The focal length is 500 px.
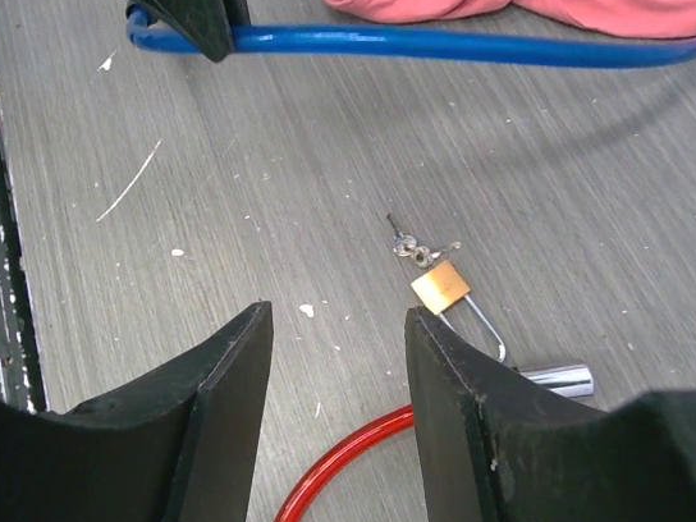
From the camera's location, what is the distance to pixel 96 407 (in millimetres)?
73

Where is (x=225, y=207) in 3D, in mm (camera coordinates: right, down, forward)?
(-90, -39, 368)

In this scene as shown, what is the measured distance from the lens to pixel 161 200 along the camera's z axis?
37.7cm

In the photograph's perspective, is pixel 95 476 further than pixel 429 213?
No

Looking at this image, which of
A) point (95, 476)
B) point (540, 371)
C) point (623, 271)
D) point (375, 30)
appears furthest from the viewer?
point (623, 271)

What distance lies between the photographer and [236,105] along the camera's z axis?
39.3 cm

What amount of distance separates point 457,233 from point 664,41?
8.48 inches

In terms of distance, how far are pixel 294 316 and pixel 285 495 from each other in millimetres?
111

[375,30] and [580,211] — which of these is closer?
[375,30]

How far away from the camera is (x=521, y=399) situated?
0.078m

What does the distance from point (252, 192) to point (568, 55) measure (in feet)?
0.742

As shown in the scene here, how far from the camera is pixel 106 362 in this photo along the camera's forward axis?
1.132 ft

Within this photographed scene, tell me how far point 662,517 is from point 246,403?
90 millimetres

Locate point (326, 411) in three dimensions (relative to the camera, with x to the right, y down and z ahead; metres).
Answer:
(-0.013, 0.095, 0.319)

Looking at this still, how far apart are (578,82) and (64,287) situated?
0.406 m

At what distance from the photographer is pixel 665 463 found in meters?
0.035

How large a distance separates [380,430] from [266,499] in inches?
3.26

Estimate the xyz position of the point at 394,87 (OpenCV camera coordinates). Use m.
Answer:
(0.036, -0.132, 0.381)

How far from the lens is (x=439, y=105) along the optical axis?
0.372 meters

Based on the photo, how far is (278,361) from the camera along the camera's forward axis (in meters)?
0.331

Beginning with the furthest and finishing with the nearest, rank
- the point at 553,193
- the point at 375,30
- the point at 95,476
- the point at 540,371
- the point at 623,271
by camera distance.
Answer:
the point at 553,193 > the point at 623,271 > the point at 540,371 > the point at 375,30 > the point at 95,476

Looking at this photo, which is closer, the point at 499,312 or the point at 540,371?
the point at 540,371

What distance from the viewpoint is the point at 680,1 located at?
1.167 feet
